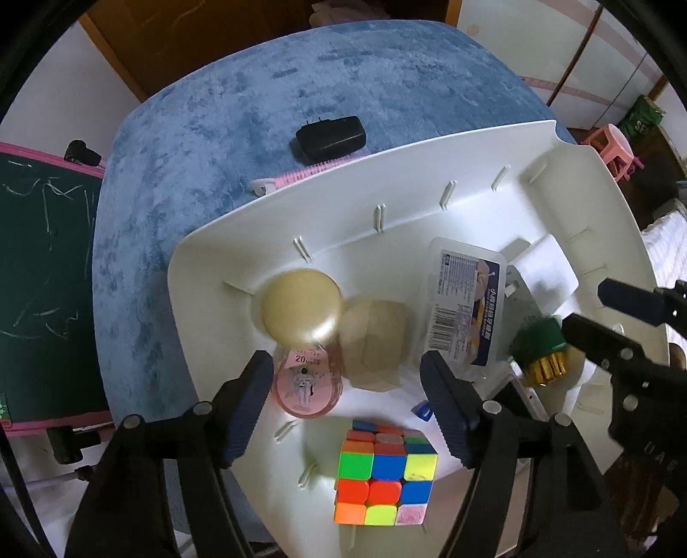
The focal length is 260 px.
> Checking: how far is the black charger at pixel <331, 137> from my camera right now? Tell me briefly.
Roughly 198 mm.
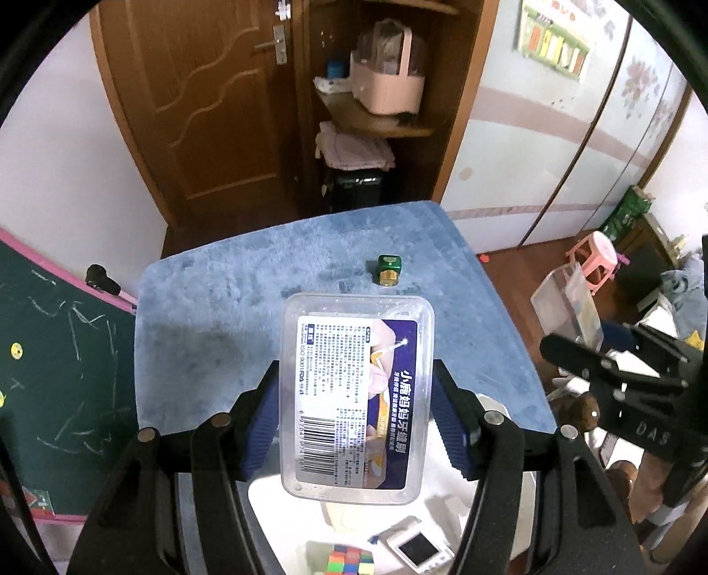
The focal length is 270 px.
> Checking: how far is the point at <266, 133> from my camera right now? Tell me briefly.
Roughly 1063 mm.
